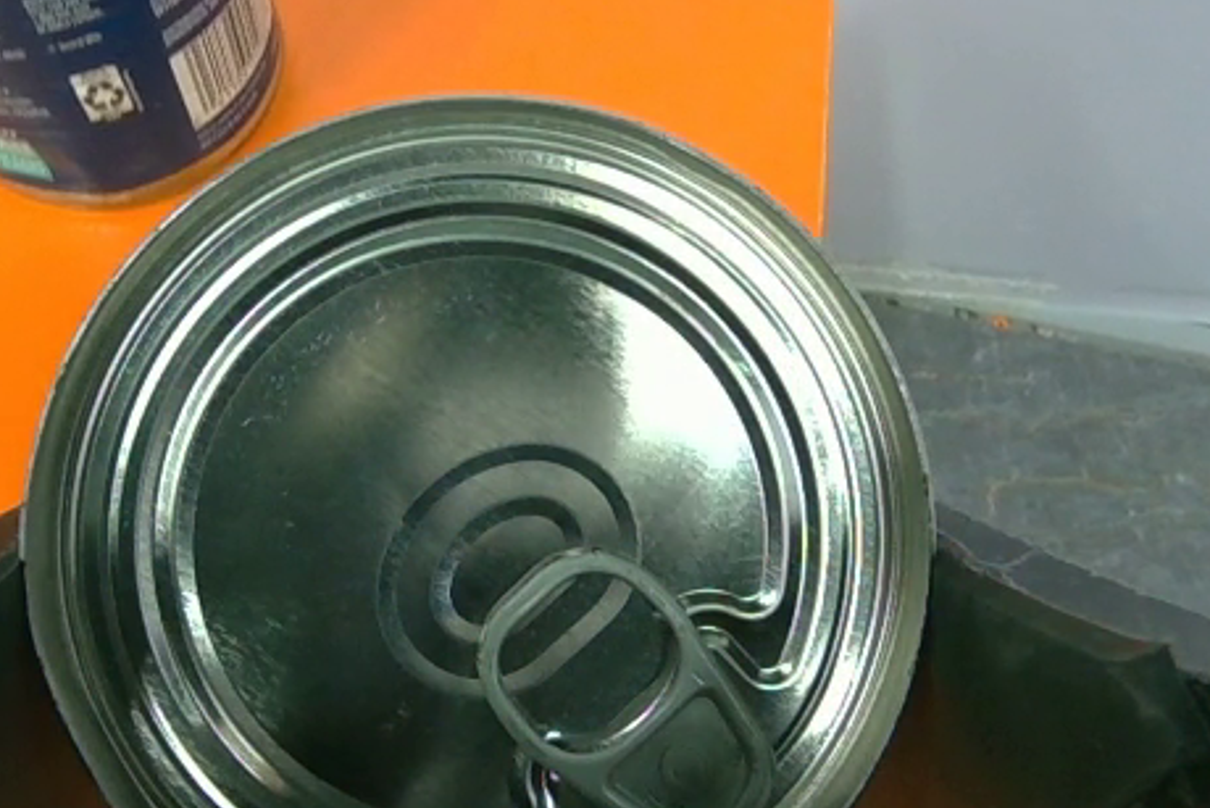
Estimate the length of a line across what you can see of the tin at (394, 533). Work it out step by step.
Actual size ≈ 8.2 cm
Endpoints: (25, 530), (929, 539)
Size in the image = √((929 - 25)² + (539 - 530)²) = 904 px
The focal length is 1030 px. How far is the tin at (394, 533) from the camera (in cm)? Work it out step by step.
Distance from the camera = focal length × actual size / size in the image = 1030 × 8.2 / 904 = 9.3 cm
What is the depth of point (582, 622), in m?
0.09
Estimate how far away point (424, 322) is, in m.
0.10
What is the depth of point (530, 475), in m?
0.10
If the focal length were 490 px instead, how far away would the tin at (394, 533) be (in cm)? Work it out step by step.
Distance from the camera = focal length × actual size / size in the image = 490 × 8.2 / 904 = 4.4 cm
